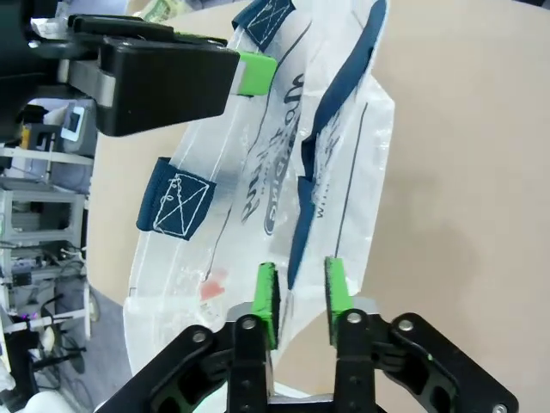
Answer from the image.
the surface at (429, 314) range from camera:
33.8 centimetres
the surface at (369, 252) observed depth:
37.3 centimetres
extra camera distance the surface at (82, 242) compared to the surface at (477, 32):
196.7 centimetres
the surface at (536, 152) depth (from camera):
28.2 centimetres
